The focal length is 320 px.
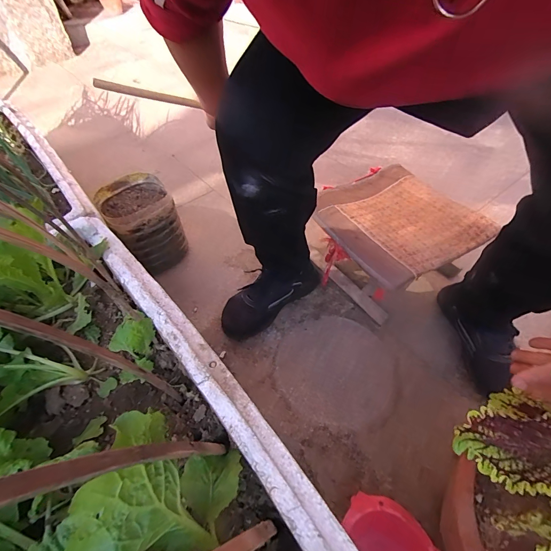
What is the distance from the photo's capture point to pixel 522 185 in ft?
3.266

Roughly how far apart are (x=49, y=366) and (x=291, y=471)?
0.253 meters

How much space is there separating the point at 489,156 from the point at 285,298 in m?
0.887

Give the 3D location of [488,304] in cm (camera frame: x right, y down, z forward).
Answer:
(33.9, 4.6, 53.1)

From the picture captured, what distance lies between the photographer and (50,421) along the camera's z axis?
0.317 m

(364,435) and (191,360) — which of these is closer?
(191,360)

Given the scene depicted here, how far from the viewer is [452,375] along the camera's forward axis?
629 mm

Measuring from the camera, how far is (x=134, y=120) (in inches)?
57.35

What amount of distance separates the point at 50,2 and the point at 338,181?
2.046m

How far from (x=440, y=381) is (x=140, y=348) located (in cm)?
54.9

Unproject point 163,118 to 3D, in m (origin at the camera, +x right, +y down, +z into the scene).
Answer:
(-0.497, -0.692, 1.431)

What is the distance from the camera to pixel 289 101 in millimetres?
398

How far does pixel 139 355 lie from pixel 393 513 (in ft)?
1.352

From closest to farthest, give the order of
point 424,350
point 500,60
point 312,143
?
1. point 500,60
2. point 312,143
3. point 424,350

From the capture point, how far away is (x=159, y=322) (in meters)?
0.352

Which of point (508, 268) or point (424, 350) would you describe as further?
point (424, 350)

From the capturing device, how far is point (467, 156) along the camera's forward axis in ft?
3.604

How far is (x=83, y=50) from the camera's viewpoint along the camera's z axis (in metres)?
2.112

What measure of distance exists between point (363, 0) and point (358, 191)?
1.904ft

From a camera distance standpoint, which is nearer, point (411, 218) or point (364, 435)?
point (364, 435)

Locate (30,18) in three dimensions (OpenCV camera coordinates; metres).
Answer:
(-1.391, -1.453, 1.819)

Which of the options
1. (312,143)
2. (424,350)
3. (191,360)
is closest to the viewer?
(191,360)

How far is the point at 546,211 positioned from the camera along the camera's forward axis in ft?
1.311
